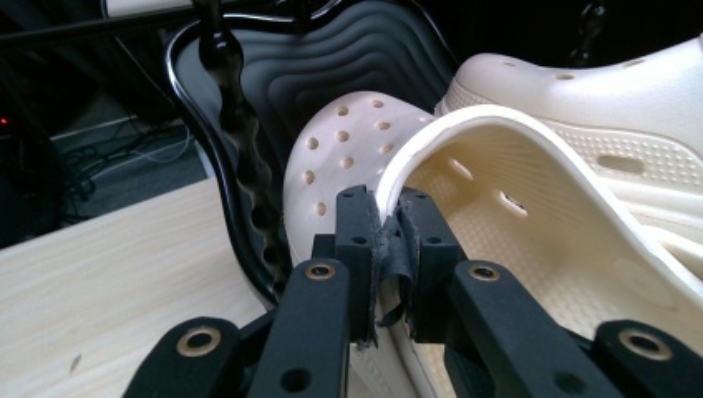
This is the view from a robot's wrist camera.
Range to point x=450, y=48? 14.8 inches
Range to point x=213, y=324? 2.4 inches
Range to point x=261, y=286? 9.1 inches
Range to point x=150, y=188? 63.0 inches
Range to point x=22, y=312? 14.4 inches
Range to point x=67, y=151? 73.2 inches
